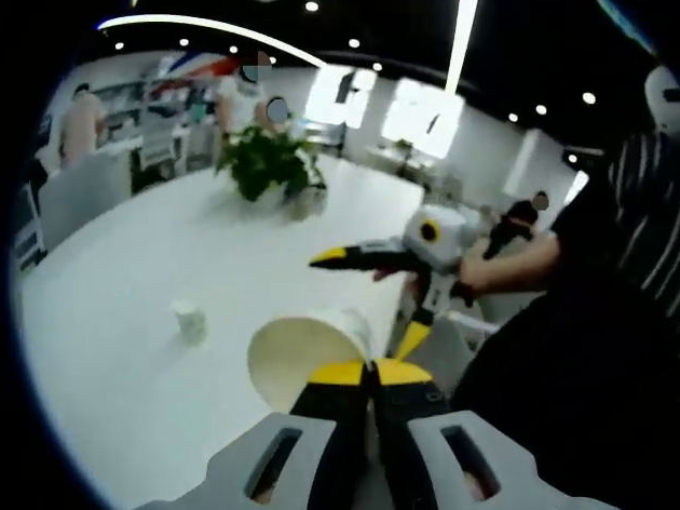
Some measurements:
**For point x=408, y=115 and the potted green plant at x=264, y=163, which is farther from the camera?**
point x=408, y=115

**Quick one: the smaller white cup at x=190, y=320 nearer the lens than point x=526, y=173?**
yes

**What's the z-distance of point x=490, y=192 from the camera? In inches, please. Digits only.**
168

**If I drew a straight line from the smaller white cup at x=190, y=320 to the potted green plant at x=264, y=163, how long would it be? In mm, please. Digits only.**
517

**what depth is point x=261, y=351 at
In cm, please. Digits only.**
11

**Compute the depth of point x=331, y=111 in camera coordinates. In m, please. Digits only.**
4.60

